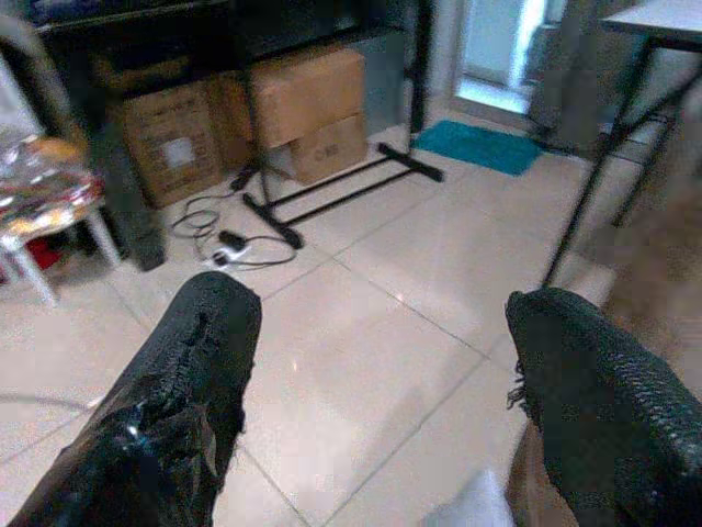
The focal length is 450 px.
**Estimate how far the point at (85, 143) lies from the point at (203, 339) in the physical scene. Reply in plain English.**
Going straight from the point at (203, 339) to the point at (85, 143) covers 1265 mm.

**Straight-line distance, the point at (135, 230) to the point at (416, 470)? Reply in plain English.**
From the point at (135, 230) to the point at (416, 470) it is 985 mm.

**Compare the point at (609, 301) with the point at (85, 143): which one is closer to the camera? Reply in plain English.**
Comparing the point at (609, 301) with the point at (85, 143), the nearer to the camera is the point at (609, 301).

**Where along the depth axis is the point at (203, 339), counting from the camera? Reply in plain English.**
The point at (203, 339) has a depth from the camera of 73 mm.

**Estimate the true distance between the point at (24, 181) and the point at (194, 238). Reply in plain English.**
The Euclidean distance from the point at (24, 181) to the point at (194, 238) measures 489 mm.

